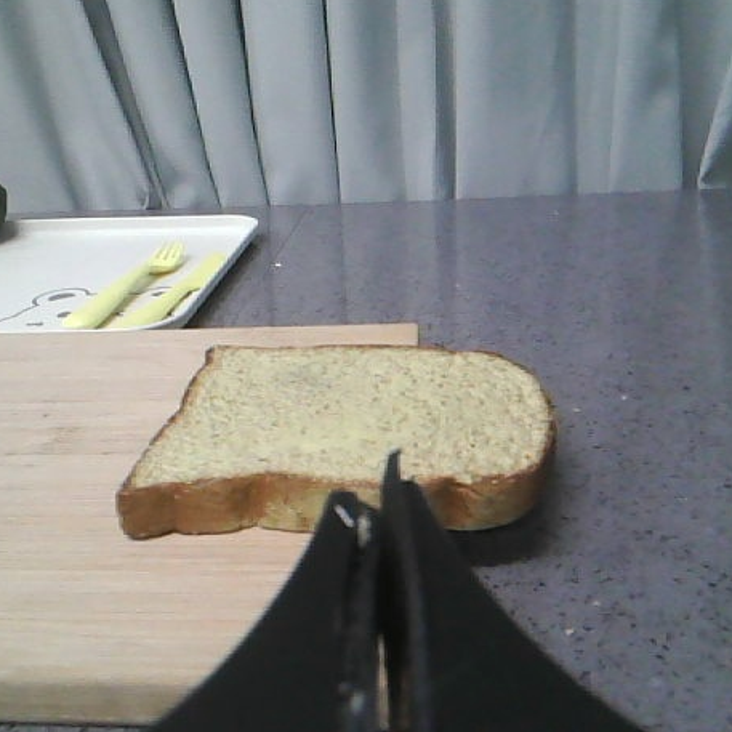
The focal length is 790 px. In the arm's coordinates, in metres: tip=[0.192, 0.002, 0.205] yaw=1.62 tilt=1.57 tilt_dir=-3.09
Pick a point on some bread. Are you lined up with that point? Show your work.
Bread: pixel (276, 426)
Spot straight below the gripper: below the picture
Offset right in the picture ~ -0.039 m
Offset up in the picture ~ 0.154 m
Picture right, in the arm's axes = (cos(yaw), sin(yaw)) = (cos(1.62), sin(1.62)) = (-0.049, 0.999)
Picture up, in the arm's axes = (-sin(yaw), cos(yaw)) = (-0.999, -0.049)
Move = offset right * picture right + offset up * picture up = -0.039 * (-0.049, 0.999) + 0.154 * (-0.999, -0.049) = (-0.152, -0.047) m
Target = tip + move = (0.192, 0.002) + (-0.152, -0.047) = (0.040, -0.045) m
Length of the move = sqrt((-0.152)**2 + (-0.047)**2) = 0.159 m
Lined up (within 0.02 m)? 0.159 >= 0.02, so no
